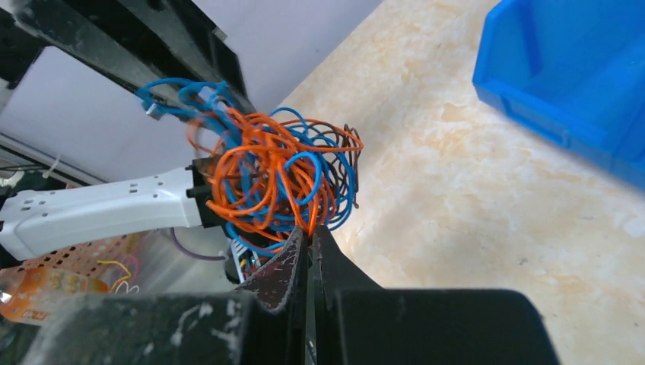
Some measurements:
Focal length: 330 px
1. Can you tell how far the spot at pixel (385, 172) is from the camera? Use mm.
Approx. 434 mm.
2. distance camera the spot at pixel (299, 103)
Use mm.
Approx. 633 mm.
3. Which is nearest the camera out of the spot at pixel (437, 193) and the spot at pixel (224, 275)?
The spot at pixel (437, 193).
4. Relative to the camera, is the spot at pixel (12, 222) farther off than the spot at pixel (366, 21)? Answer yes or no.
No.
